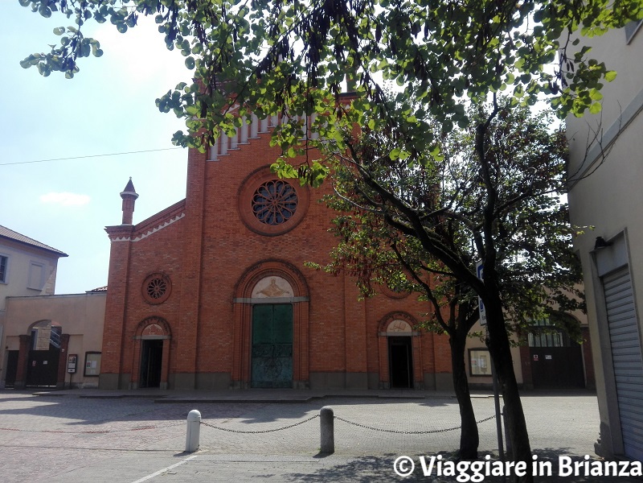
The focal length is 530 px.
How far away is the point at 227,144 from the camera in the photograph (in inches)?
1044

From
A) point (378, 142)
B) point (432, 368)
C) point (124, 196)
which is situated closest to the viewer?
point (378, 142)

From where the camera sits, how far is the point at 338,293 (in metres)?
24.0

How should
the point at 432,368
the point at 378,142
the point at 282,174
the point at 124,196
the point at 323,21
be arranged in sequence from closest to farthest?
the point at 323,21 < the point at 282,174 < the point at 378,142 < the point at 432,368 < the point at 124,196

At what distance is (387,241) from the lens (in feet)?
35.6

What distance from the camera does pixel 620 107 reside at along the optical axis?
25.6 ft

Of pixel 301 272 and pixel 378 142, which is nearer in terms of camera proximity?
pixel 378 142

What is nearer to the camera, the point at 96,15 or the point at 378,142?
the point at 96,15

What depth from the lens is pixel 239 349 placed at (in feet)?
78.8

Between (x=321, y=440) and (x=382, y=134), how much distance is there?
6468 millimetres

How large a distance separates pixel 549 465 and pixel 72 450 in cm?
878

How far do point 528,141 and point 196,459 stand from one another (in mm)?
8772

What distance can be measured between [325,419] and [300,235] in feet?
50.9

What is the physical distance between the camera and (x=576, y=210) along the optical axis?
1013 cm

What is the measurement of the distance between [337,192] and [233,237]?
16.3m

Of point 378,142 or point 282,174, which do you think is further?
point 378,142

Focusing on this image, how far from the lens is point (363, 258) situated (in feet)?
40.0

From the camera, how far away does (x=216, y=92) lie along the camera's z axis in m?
6.36

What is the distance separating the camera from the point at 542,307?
1011cm

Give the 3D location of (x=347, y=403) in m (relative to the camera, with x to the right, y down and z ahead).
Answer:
(0.92, 5.69, 18.66)

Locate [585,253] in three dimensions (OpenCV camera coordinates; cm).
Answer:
(481, 23, 968)

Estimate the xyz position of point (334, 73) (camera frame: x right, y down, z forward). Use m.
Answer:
(0.17, -2.20, 6.96)

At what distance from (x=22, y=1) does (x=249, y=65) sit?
103 inches
